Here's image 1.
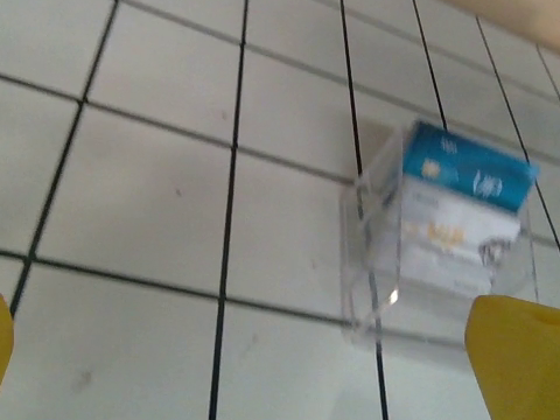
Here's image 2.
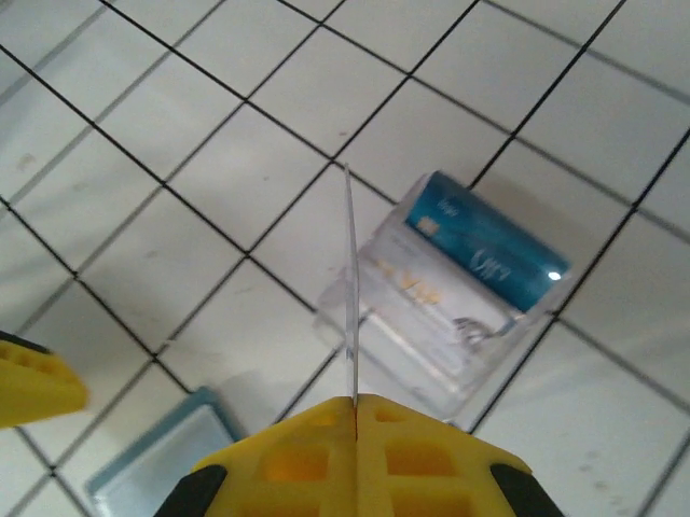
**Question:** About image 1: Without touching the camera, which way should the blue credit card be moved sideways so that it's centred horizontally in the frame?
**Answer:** left

